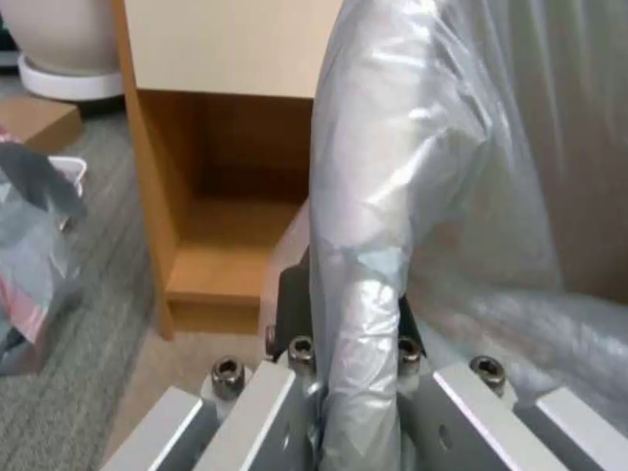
Given pixel 180,68 and pixel 105,1, return the one closer to the camera.
Answer: pixel 180,68
Camera-to-pixel 75,74 range?
Answer: 91.9 centimetres
For pixel 28,18 and pixel 15,331, whose distance to the camera is larger?
Answer: pixel 28,18
Say which is nearer to the lens: pixel 151,433 or pixel 55,411.
Answer: pixel 151,433
